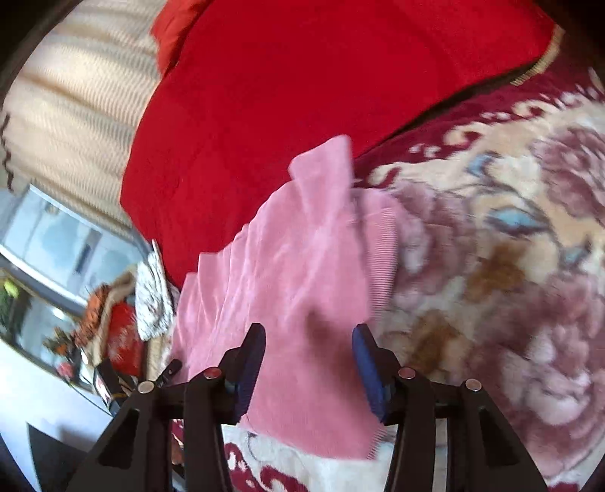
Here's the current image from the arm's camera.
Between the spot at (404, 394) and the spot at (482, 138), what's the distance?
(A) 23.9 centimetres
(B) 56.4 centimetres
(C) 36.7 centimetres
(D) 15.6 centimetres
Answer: (A)
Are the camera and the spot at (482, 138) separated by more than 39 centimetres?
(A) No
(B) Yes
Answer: (A)
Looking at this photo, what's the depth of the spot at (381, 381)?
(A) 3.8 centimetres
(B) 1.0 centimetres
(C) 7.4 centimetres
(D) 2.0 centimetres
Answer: (C)
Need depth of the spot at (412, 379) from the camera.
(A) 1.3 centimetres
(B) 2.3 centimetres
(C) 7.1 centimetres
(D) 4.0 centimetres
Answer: (C)
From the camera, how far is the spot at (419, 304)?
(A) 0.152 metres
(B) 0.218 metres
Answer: (A)
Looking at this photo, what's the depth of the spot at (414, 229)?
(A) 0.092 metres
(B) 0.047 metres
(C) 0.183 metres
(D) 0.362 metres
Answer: (C)
